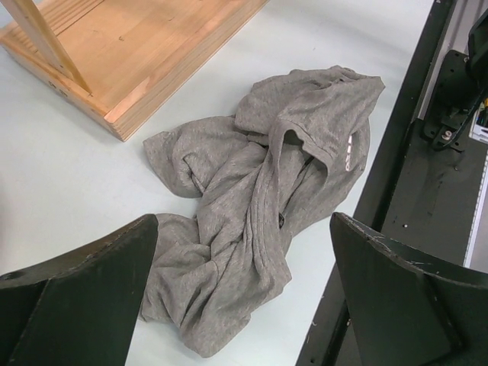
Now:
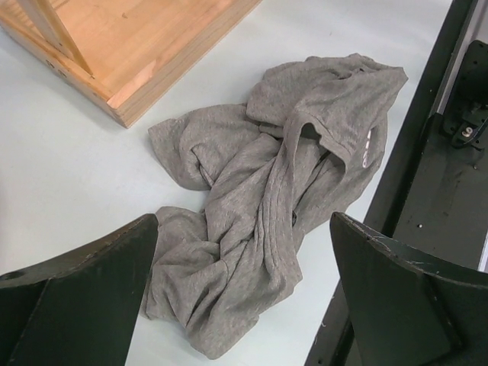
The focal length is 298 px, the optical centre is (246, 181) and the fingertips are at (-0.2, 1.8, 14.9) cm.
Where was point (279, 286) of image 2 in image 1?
[268, 285]
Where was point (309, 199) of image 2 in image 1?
[296, 202]
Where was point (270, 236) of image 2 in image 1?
[258, 238]
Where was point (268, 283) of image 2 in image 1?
[258, 283]
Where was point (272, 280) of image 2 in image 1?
[262, 280]
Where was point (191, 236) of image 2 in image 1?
[183, 240]
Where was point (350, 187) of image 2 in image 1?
[335, 190]
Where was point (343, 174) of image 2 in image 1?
[326, 178]
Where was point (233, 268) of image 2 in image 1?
[223, 267]
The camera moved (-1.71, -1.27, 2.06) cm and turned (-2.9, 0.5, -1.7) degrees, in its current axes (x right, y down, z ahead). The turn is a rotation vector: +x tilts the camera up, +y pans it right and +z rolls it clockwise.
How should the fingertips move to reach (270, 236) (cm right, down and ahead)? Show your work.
Match in image 1: (258, 238)
Lens distortion: small
Corrected for the turn = (258, 238) rotated by (2.9, -0.5, 1.7) degrees = (254, 223)
Disparity in x = 254 − 270 = -16 px
Pixels from centre = 254 − 246 = 8 px
Depth = (focal length × move right − pixels from centre × move ahead) / disparity = (298 × (-1.71) − 8 × 2.06) / (-16) = (-509.58 − 16.48) / (-16) = -526.06 / (-16) = 32.9 cm
Right of the camera = (x − centre x) × depth / focal length = (270 − 246) × 32.9 / 298 = 2.6 cm
Down from the camera = (y − centre y) × depth / focal length = (236 − 181) × 32.9 / 298 = 6.1 cm
Offset = (right, down, depth) − fingertips = (2.6, 6.1, 32.9) − (-0.2, 1.8, 14.9) = (2.8, 4.3, 18.0) cm
Between the fingers? no
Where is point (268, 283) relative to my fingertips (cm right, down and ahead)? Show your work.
Match in image 1: (258, 283)
Lens distortion: small
Corrected for the turn = (258, 283) rotated by (2.9, -0.5, 1.7) degrees = (252, 267)
Disparity in x = 252 − 268 = -16 px
Pixels from centre = 252 − 246 = 6 px
Depth = (focal length × move right − pixels from centre × move ahead) / disparity = (298 × (-1.71) − 6 × 2.06) / (-16) = (-509.58 − 12.36) / (-16) = -521.94 / (-16) = 32.6 cm
Right of the camera ≈ 2.5 cm
Down from the camera ≈ 11.3 cm
Offset = (right, down, depth) − fingertips = (2.5, 11.3, 32.6) − (-0.2, 1.8, 14.9) = (2.7, 9.5, 17.7) cm
Between the fingers? no
